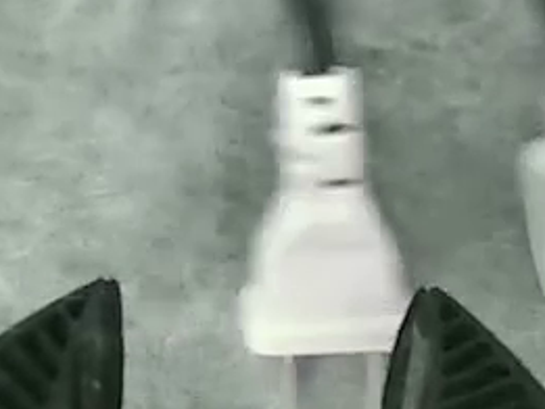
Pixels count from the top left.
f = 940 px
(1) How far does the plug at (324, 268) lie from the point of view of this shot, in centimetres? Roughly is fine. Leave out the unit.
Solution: 14
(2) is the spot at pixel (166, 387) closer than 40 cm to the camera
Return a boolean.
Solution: true
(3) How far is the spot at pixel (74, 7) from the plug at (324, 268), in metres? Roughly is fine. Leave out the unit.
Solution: 0.05
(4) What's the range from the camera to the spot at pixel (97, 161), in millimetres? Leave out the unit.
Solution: 133
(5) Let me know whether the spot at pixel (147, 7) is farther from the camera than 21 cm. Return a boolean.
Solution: false
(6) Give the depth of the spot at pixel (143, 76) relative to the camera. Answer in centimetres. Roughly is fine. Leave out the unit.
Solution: 13
